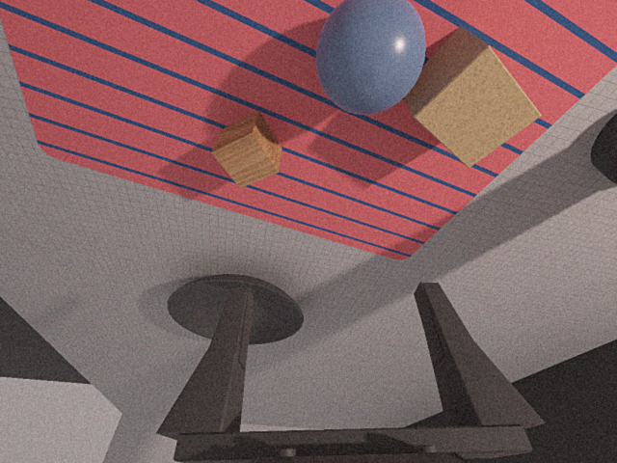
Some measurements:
I'm checking: the ball @ column 370, row 54 further than 300 mm from the camera?
Answer:
no
Does the point at column 329, row 242 sit beyond the 510 mm mark from the camera?
Answer:
no
I'd like to know the distance between the bowl @ column 212, row 296 and the box @ column 469, row 98.
Answer:
Just about 391 mm.
